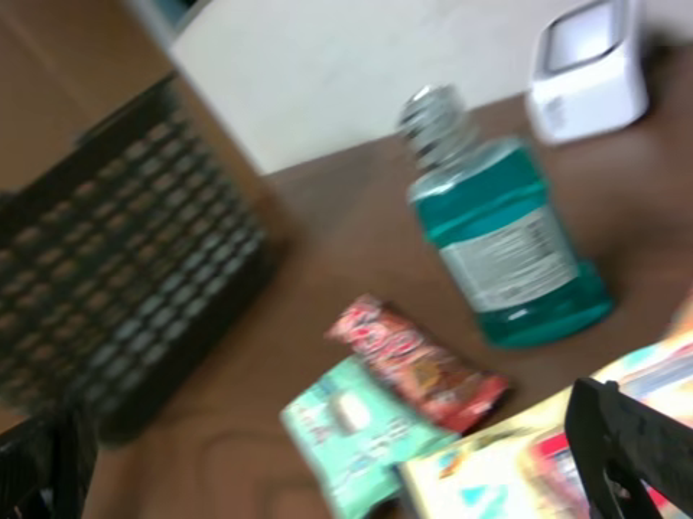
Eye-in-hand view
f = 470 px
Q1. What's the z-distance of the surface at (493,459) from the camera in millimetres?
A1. About 208 mm from the camera.

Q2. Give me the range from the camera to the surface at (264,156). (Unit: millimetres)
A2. I'd estimate 1076 mm.

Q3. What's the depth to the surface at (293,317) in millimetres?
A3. Somewhere near 508 mm.

